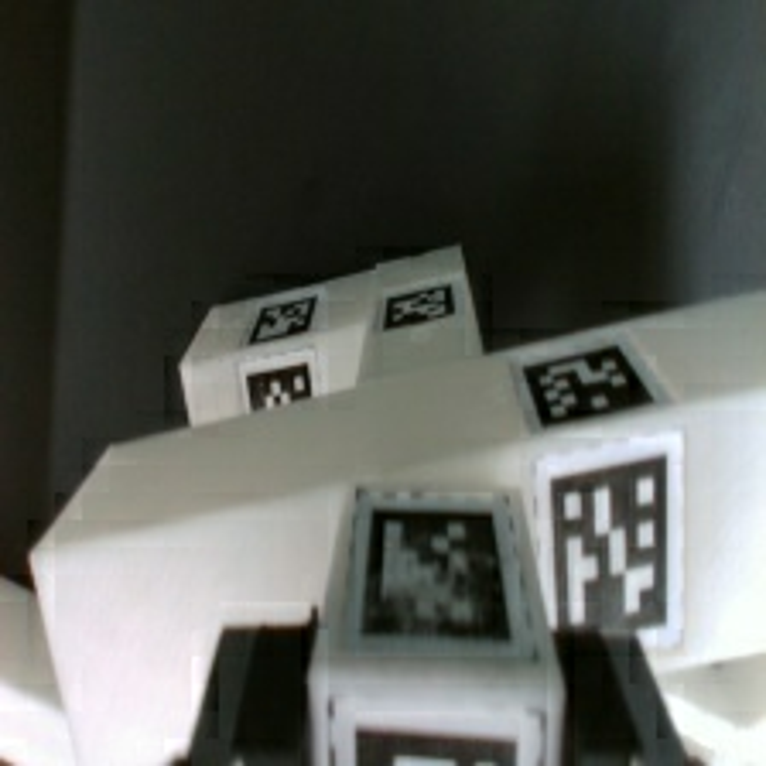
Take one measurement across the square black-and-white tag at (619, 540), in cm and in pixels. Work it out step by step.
True size ≈ 2.4 cm
Opposite edges: (545, 540), (682, 540)
Apparent size = 682 - 545 = 137 px
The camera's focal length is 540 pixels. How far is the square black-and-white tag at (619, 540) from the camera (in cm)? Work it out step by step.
Depth = focal length * true size / apparent size = 540 * 2.4 / 137 = 9.5 cm
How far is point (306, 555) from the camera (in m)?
0.101
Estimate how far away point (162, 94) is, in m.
0.185
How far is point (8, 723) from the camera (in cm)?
21.0
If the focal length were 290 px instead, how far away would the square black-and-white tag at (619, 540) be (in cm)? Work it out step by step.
Depth = focal length * true size / apparent size = 290 * 2.4 / 137 = 5.1 cm
